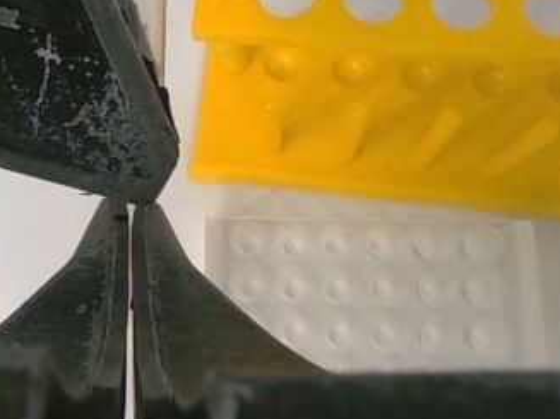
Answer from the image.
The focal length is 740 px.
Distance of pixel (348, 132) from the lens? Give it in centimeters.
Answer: 34.6 cm
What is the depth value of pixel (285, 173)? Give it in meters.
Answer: 0.348 m
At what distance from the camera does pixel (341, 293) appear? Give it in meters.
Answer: 0.347 m
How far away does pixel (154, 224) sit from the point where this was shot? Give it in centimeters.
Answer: 12.5 cm
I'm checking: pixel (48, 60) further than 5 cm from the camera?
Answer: Yes
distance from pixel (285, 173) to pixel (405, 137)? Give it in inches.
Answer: 2.2 in
